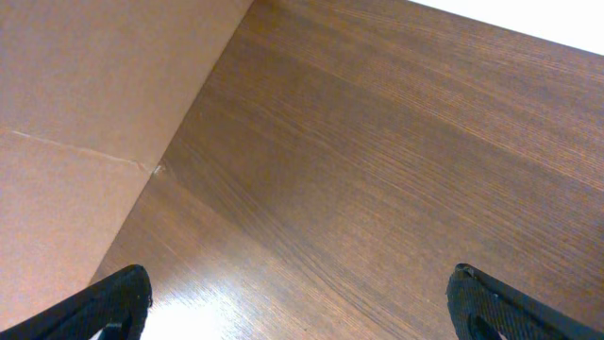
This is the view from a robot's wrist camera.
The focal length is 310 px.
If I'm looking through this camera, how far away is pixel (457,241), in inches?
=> 14.7
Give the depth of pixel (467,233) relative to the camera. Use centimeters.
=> 37.1
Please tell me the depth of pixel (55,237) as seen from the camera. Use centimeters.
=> 45.9
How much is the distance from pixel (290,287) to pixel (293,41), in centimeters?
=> 38.1
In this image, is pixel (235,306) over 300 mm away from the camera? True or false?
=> True
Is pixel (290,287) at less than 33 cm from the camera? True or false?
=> False
